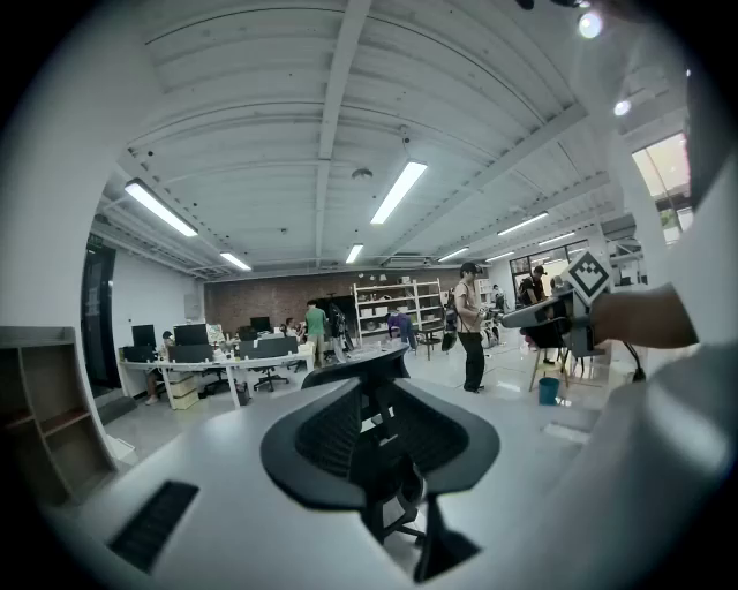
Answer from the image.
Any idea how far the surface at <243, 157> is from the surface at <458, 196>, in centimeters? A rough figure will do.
I get 302 centimeters.
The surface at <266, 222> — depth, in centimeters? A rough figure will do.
Close to 270 centimeters.
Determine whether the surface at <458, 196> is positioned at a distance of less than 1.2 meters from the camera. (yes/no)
no
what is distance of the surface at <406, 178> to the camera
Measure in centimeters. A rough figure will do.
Roughly 156 centimeters from the viewpoint.
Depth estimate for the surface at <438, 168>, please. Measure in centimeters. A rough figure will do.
The depth is 191 centimeters.
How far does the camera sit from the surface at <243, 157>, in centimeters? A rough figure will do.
Approximately 129 centimeters.
